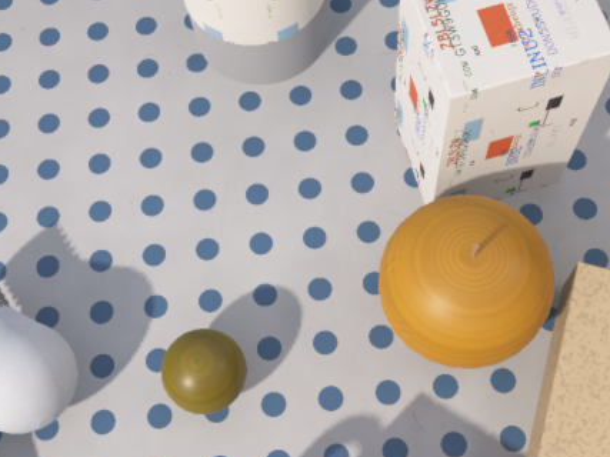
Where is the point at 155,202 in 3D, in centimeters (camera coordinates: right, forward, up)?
(-7.9, 48.4, 1.4)

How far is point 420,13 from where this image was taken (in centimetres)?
36.7

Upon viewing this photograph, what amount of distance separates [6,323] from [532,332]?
0.236m

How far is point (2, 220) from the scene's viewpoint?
0.486 metres

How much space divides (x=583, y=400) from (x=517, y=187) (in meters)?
0.118

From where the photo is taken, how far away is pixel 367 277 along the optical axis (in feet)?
1.514

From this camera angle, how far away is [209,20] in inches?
18.06

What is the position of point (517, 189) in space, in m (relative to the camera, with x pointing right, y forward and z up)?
(0.108, 0.465, 0.020)

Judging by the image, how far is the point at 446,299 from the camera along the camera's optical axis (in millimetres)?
385

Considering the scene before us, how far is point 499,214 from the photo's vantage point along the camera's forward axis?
1.306 feet

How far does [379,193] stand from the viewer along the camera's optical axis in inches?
18.80

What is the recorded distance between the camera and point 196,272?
469 mm
